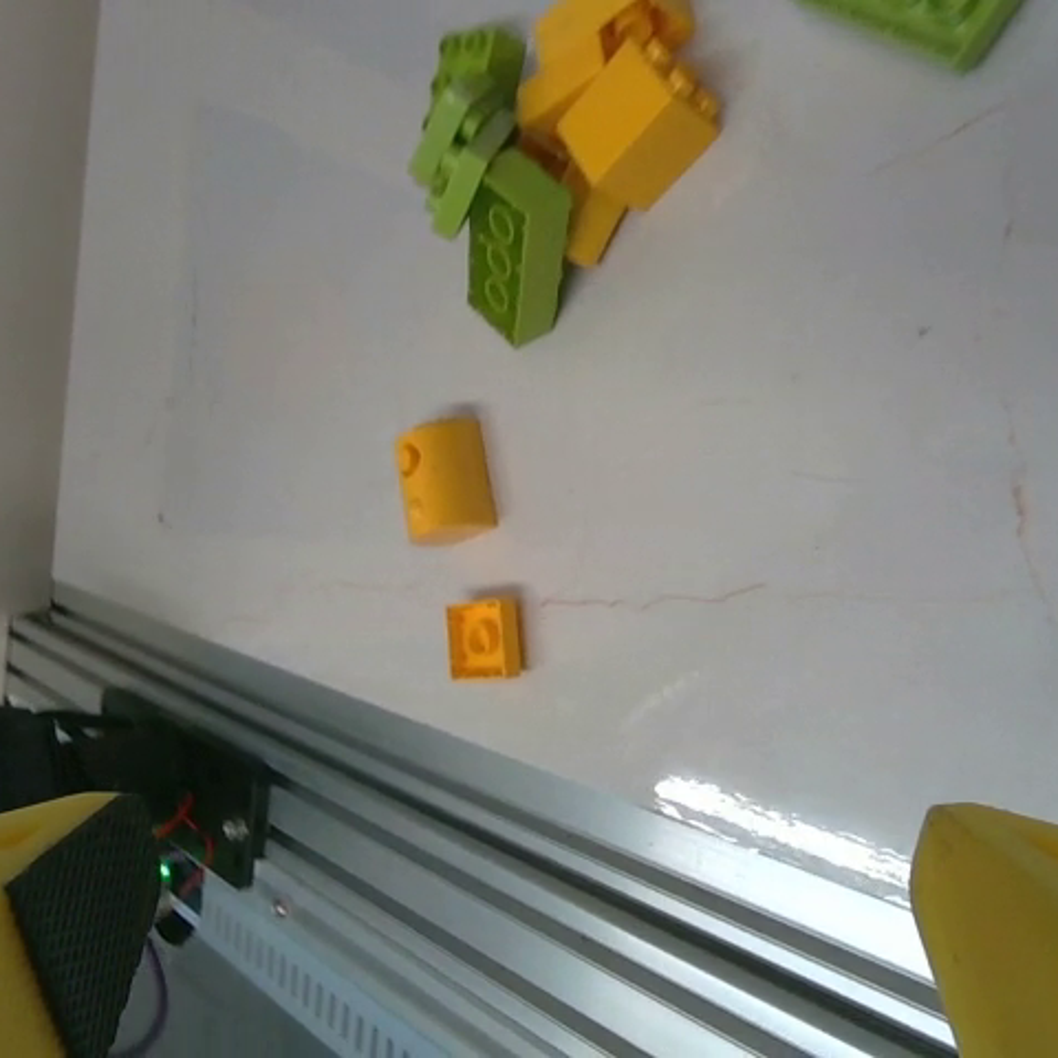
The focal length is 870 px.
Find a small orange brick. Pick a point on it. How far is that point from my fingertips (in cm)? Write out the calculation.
Where the fingertips would meet: pixel (530, 838), depth ≈ 9.4 cm
Small orange brick: pixel (483, 635), depth ≈ 35.2 cm
Ahead = object depth - fingertip depth = 35.2 - 9.4 = 25.8 cm
Right of the fingertips ≈ -1.5 cm
Down from the fingertips ≈ 1.0 cm
Distance = √(ahead² + right² + down²) = √(25.8² + (-1.5)² + 1.0²) = 25.9 cm
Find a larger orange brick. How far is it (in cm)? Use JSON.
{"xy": [446, 477], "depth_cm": 34.8}
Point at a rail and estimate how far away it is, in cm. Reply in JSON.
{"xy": [589, 818], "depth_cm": 32.8}
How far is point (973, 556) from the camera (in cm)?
23.9
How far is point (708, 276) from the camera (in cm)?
29.7
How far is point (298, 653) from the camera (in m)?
0.45
